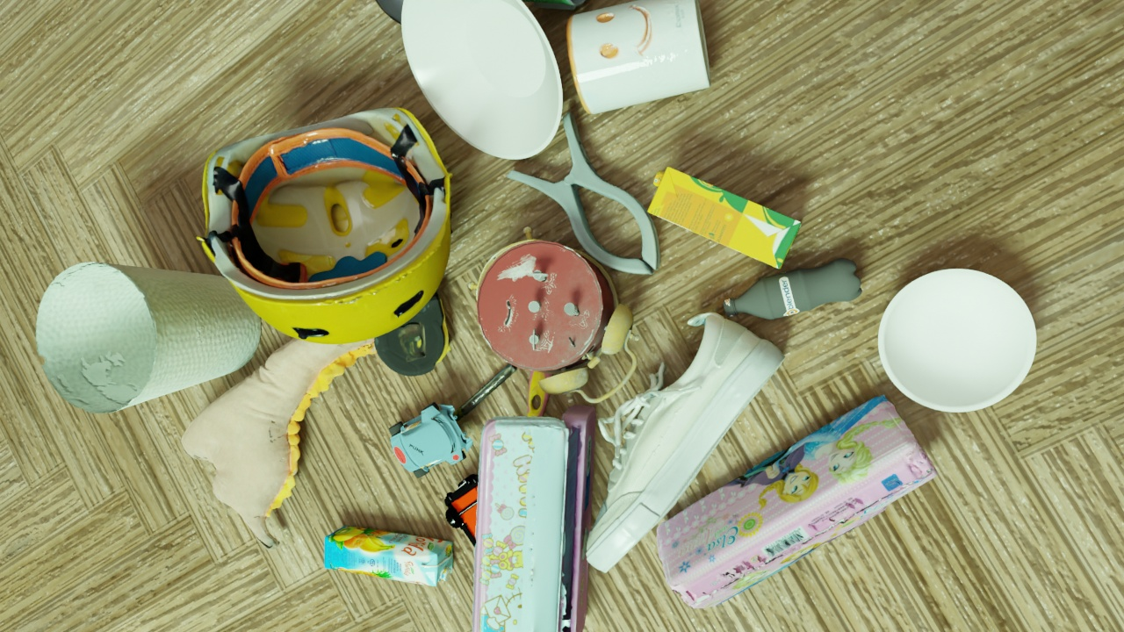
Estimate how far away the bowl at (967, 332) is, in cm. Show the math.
Endpoints: (877, 339), (1036, 339)
Real span ≈ 12.6 cm
Span in pixels = 1036 - 877 = 159 px
Focal length ≈ 810 px
Distance = focal length · real span / span in pixels = 810 · 12.6 / 159 = 64.2 cm
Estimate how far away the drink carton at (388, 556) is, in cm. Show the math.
Endpoints: (324, 544), (452, 566)
Real span ≈ 12.8 cm
Span in pixels = √((452 - 324)² + (566 - 544)²) = 130 px
Distance = focal length · real span / span in pixels = 810 · 12.8 / 130 = 79.8 cm
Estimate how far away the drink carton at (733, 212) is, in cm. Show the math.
Endpoints: (653, 184), (792, 244)
Real span ≈ 12.6 cm
Span in pixels = √((792 - 653)² + (244 - 184)²) = 151 px
Distance = focal length · real span / span in pixels = 810 · 12.6 / 151 = 67.6 cm
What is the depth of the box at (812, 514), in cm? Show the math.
Endpoints: (666, 577), (913, 434)
Real span ≈ 23.7 cm
Span in pixels = √((913 - 666)² + (577 - 434)²) = 285 px
Distance = focal length · real span / span in pixels = 810 · 23.7 / 285 = 67.4 cm
